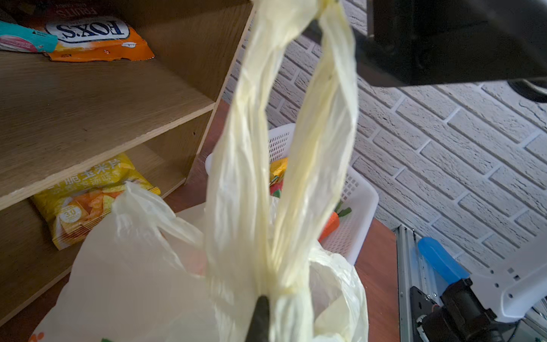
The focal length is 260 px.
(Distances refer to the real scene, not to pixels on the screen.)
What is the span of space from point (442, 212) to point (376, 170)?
0.680 feet

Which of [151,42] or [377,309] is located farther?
[377,309]

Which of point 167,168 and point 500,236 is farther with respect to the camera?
point 500,236

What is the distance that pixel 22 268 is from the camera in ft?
0.882

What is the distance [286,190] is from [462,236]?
0.845 metres

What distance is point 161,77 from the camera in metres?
0.359

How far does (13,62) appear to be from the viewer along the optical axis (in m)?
0.245

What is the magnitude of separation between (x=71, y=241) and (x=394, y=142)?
70.6 cm

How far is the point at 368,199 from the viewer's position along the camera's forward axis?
584 millimetres

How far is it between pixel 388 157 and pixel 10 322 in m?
0.763

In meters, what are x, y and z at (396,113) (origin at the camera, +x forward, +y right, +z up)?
(0.666, 0.322, 0.140)

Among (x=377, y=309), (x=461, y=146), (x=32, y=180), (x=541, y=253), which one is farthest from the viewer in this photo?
(x=461, y=146)

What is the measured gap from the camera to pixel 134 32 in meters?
0.361

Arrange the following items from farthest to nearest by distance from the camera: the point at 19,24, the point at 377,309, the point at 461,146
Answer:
the point at 461,146 > the point at 377,309 > the point at 19,24

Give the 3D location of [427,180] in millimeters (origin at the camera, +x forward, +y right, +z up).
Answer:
(704, 422, -24)

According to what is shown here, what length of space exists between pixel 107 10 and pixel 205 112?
19.1 centimetres

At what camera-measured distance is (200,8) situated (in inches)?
13.14

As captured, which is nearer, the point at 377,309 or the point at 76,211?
the point at 76,211

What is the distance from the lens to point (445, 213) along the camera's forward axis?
28.36 inches

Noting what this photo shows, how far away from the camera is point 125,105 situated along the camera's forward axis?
28.2 centimetres

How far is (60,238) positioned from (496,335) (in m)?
0.612

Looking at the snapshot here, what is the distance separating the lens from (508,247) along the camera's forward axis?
690 millimetres

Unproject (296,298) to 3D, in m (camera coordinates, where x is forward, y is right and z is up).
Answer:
(0.081, 0.007, -0.037)
